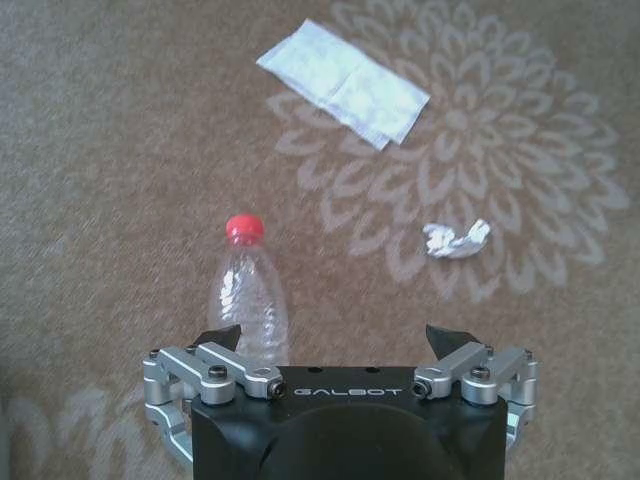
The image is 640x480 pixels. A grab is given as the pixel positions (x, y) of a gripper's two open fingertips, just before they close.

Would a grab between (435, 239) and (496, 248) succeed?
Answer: No

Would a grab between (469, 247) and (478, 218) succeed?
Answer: No

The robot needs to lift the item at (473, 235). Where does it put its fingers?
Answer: [[446, 218], [487, 271]]

